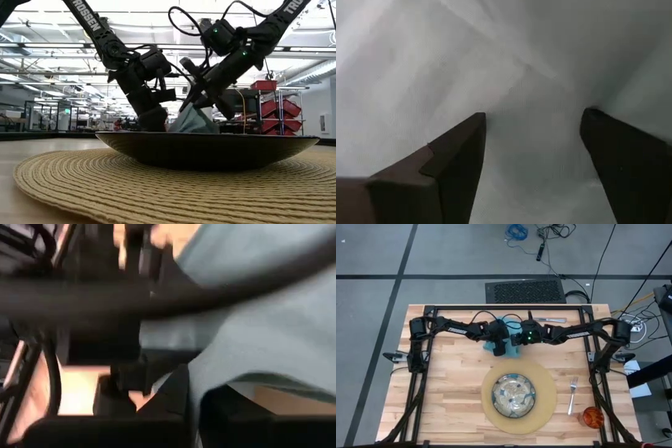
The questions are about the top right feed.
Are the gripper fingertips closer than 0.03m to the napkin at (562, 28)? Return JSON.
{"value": false}

